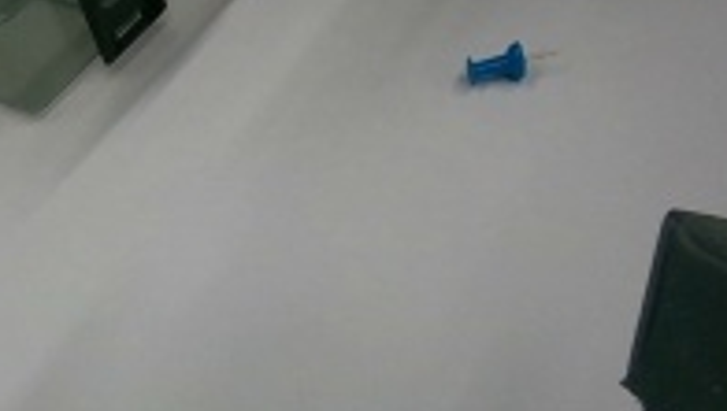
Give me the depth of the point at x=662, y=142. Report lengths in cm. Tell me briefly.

The camera is separated from the point at x=662, y=142 by 20.1 centimeters.

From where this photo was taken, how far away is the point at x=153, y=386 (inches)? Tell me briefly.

The range from the camera to the point at x=153, y=386 is 6.3 inches.

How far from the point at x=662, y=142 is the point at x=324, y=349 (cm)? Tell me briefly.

The distance of the point at x=324, y=349 from the point at x=662, y=142 is about 9.4 centimeters.

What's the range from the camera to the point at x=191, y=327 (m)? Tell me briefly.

Looking through the camera, the point at x=191, y=327 is about 0.169 meters away.

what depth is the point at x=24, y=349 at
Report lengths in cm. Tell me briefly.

The camera sees the point at x=24, y=349 at a depth of 16.5 centimeters.

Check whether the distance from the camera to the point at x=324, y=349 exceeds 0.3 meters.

no

